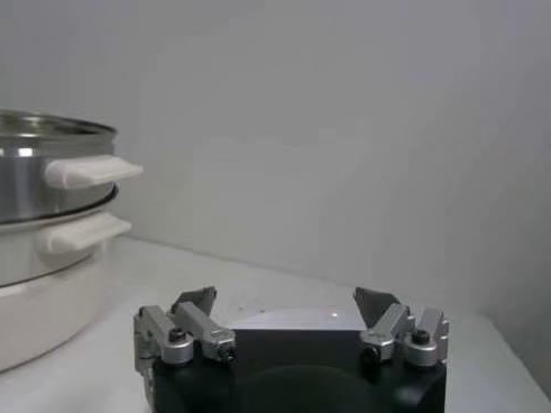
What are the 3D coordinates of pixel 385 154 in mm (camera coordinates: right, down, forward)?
(167, -79, 561)

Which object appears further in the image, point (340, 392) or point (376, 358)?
point (376, 358)

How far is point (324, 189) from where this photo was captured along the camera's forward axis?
0.594m

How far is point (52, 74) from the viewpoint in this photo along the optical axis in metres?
0.654

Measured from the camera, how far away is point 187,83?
24.38 inches

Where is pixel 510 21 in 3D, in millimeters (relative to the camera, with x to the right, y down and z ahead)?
(310, -244, 488)

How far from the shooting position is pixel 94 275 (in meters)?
0.405

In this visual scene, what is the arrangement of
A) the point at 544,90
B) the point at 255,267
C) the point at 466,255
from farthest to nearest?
the point at 255,267 > the point at 466,255 > the point at 544,90

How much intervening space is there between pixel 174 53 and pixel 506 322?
69.5 centimetres

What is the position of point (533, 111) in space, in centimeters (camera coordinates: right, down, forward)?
(35.4, -13.0, 50.7)

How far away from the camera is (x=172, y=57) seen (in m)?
0.615

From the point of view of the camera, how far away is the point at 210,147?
62.6cm

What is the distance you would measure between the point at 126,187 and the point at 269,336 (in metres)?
0.585

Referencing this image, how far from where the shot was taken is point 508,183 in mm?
534

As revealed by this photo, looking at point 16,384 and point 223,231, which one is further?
point 223,231

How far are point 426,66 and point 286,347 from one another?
49.3 centimetres

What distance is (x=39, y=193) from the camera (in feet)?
1.015

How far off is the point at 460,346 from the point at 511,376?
0.064m

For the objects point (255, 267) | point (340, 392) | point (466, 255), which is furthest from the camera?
point (255, 267)

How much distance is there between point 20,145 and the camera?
0.950ft

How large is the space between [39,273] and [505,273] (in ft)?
2.029

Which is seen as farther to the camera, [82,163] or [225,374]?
[82,163]

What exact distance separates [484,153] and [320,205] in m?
0.250
